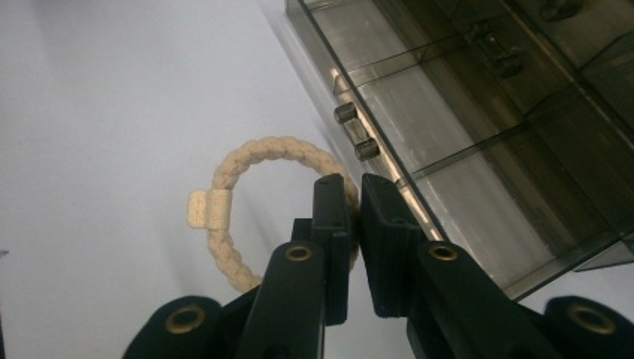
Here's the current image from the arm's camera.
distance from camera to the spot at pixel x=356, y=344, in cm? It's roughly 15.2cm from the lens.
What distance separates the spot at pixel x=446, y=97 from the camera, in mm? 208mm from the camera.
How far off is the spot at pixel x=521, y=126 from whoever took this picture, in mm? Around 171mm.
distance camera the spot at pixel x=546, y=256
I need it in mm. Depth: 172mm.
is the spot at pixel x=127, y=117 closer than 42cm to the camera Yes.
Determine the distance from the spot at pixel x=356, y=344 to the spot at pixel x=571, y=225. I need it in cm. About 12.8cm, straight-line.
